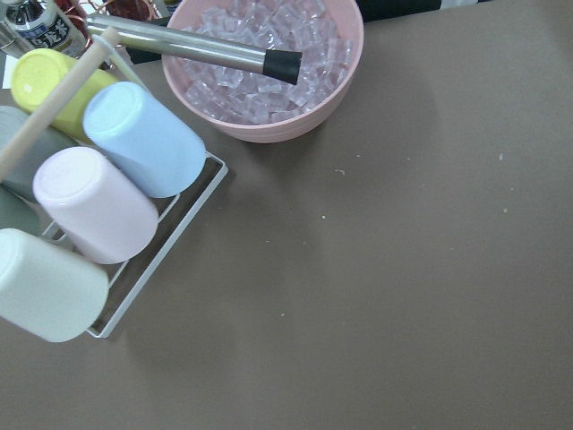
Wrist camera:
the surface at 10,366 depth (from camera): 44.0 cm
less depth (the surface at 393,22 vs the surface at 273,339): the surface at 273,339
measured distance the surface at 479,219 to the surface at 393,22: 26.1 cm
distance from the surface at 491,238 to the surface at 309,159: 20.5 cm
